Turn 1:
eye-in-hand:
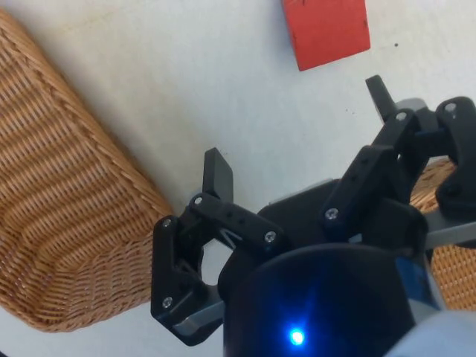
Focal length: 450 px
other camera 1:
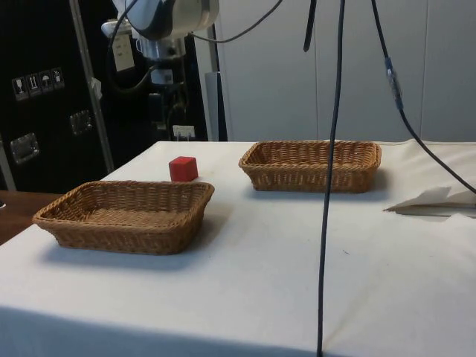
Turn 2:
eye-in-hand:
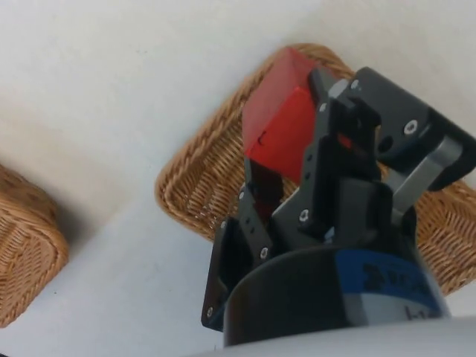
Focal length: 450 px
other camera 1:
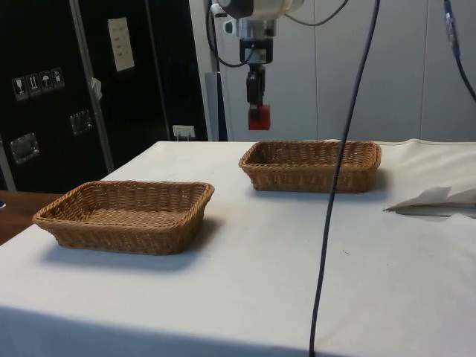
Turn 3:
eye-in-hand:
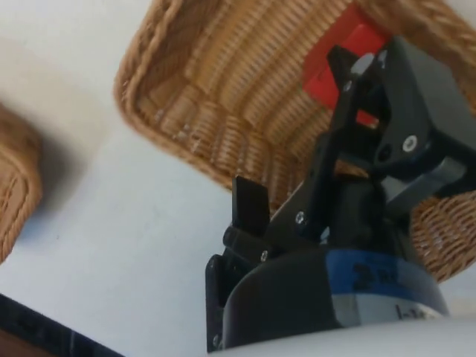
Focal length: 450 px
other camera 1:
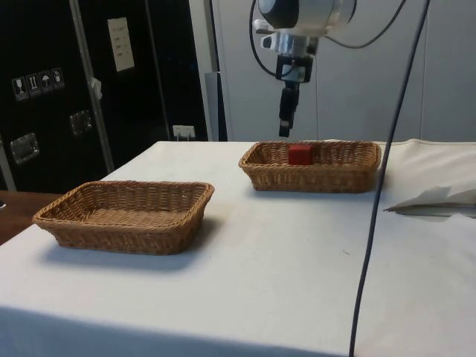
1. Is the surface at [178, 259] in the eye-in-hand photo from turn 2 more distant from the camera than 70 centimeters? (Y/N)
N
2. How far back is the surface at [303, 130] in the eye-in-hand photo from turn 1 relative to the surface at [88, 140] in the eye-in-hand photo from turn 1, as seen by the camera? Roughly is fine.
8 centimeters
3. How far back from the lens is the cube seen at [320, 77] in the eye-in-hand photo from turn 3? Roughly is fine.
27 centimeters
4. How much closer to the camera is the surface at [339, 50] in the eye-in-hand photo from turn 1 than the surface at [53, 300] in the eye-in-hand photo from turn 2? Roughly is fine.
27 centimeters
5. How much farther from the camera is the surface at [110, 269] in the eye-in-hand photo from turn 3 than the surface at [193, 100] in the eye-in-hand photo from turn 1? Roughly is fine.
17 centimeters
